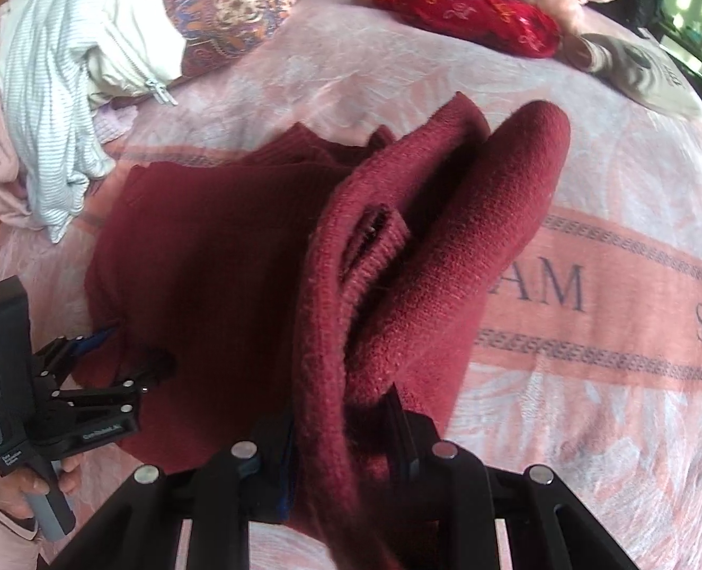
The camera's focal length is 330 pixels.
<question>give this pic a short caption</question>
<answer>folding a maroon knit on a bed</answer>
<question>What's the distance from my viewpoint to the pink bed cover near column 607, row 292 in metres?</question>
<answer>approx. 0.216m</answer>
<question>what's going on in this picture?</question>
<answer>a black gripper is holding part of a dark red knitted garment that's lying on a pink and white bed cover, with another handheld gripper at the left and other clothes and fabrics around the edges.</answer>
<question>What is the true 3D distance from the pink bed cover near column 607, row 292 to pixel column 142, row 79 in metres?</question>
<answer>approx. 0.529m</answer>
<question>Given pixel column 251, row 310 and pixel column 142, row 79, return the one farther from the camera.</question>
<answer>pixel column 142, row 79</answer>
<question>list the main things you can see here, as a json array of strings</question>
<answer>["dark red knitted garment", "pink and white patterned bed cover", "black grippers", "hand", "striped cloth", "paisley-patterned fabric", "bright red fabric item", "beige cap-like item"]</answer>
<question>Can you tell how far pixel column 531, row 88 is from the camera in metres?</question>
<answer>approx. 0.303m</answer>
